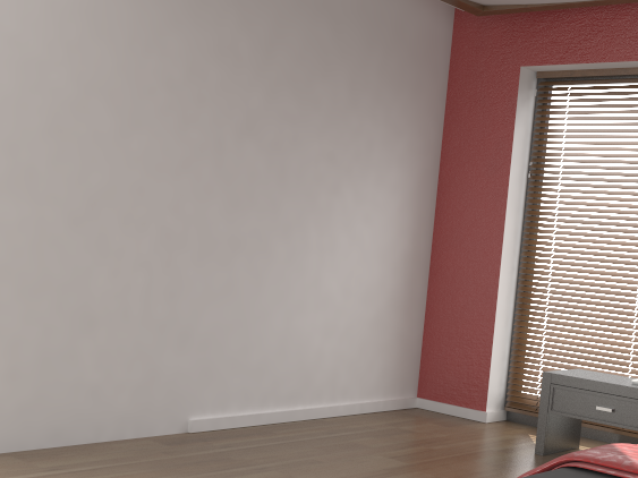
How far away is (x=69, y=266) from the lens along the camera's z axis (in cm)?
423

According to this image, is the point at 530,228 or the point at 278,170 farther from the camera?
the point at 530,228

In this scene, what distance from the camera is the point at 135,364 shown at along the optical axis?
4.53m

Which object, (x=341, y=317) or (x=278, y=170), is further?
(x=341, y=317)

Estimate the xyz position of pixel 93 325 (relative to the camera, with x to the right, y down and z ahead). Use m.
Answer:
(-0.98, 0.38, 4.34)

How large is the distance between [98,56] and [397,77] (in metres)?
2.11

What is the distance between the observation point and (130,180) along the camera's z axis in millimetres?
4447

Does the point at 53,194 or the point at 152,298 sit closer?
the point at 53,194

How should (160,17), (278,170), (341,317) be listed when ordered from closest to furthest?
(160,17) < (278,170) < (341,317)

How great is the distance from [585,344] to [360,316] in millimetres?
1289

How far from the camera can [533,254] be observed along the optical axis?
5.98 meters

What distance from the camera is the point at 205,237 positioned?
15.8 feet

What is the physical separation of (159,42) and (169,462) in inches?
72.7

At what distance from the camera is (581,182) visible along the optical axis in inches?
231

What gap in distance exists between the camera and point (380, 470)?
4383 mm

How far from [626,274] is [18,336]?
10.9 feet

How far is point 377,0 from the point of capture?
5.67m

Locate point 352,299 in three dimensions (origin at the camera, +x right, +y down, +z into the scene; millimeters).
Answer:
(193, 344, 5689)

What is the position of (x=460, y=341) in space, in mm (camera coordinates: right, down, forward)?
(855, 620, 6061)

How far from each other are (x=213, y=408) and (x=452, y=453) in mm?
1195

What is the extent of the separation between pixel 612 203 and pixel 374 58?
1.57 meters

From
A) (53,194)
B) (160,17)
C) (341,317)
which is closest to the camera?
(53,194)

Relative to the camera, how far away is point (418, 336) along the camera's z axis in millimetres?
6210
